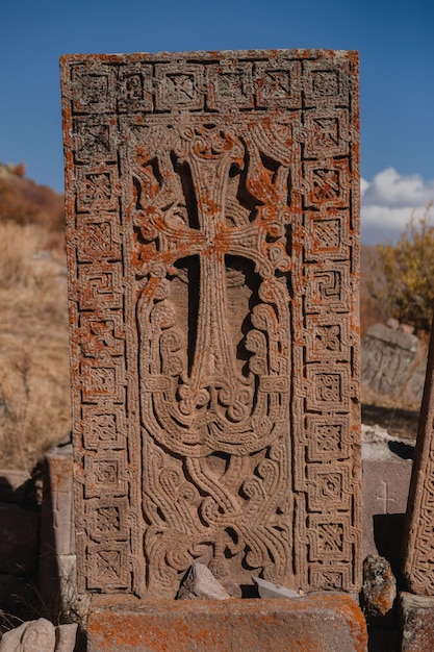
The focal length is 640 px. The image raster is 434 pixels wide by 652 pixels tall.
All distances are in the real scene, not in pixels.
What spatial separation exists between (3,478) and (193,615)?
2130 mm

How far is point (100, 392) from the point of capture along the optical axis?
2619mm

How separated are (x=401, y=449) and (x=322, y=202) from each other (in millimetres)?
1913

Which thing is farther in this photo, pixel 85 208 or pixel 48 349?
pixel 48 349

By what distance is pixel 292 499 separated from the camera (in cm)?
270

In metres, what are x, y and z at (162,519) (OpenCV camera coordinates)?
(-0.23, 0.82, 2.72)

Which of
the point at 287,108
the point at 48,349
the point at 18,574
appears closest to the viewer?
the point at 287,108

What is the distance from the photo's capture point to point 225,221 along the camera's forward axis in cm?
261

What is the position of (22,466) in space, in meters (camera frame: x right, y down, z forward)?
(-1.61, 1.16, 5.30)

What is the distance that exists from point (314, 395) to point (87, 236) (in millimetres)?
1118

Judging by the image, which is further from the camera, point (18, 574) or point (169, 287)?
point (18, 574)

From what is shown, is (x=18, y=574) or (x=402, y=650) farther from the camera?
(x=18, y=574)

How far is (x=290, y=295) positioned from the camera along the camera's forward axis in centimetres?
259

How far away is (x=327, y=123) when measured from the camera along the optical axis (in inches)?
98.6

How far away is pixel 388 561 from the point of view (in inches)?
117

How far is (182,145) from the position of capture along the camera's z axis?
2535 mm

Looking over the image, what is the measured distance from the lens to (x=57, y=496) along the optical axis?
375 cm

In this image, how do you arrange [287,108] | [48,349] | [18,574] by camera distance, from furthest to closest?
1. [48,349]
2. [18,574]
3. [287,108]

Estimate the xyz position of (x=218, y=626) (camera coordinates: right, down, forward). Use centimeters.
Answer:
(0, 114, 244)

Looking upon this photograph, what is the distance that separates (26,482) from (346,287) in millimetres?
2614

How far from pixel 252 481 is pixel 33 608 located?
153 cm

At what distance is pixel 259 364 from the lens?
8.67 feet

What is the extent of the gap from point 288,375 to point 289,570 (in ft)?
2.76
